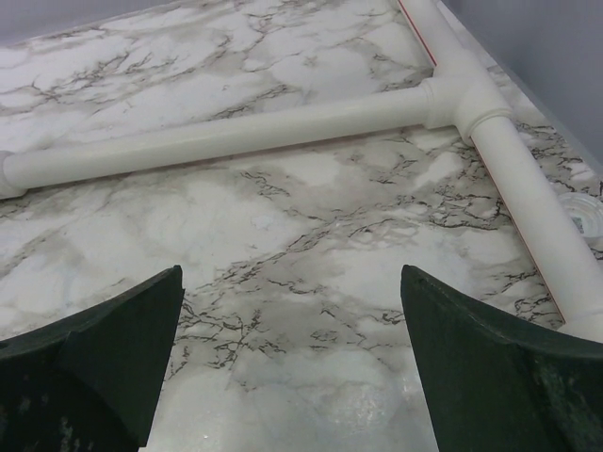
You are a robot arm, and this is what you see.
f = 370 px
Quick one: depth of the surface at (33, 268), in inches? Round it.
9 in

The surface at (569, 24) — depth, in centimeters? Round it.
28 cm

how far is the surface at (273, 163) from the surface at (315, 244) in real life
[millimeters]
75 mm

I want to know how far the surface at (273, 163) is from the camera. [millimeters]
268 mm

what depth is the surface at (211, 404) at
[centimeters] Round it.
19 cm

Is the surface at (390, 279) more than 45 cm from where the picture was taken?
Nope

